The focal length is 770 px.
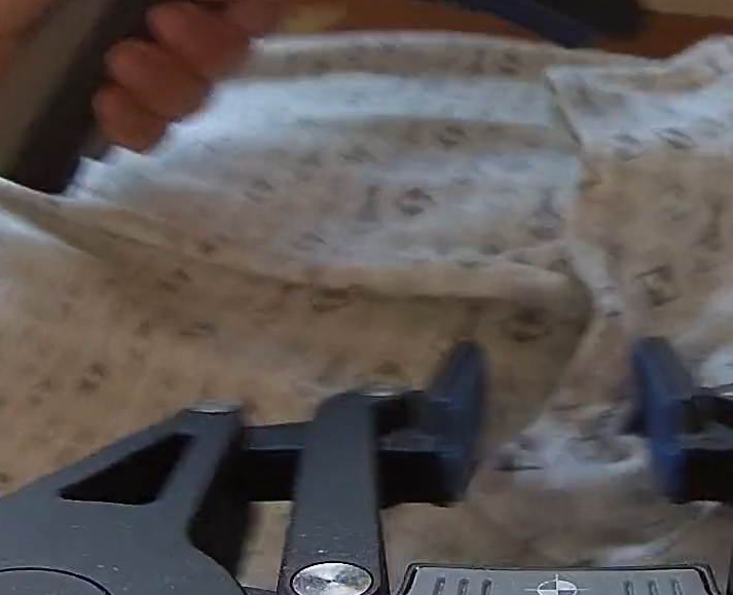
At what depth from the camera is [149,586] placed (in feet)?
0.207

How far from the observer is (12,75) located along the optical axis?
7.73 inches

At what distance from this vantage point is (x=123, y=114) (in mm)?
202

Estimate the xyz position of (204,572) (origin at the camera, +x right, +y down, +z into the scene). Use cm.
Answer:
(-1.5, 2.4, 6.5)

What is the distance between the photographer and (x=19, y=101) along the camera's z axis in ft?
0.642

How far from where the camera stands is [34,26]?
7.72 inches

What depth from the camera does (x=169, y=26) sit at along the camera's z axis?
0.634ft

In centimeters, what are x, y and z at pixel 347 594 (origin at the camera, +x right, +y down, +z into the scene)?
(-0.3, 2.5, 6.3)

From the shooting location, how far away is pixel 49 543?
69 millimetres

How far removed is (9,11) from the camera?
19.0cm

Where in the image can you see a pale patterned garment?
(361, 228)
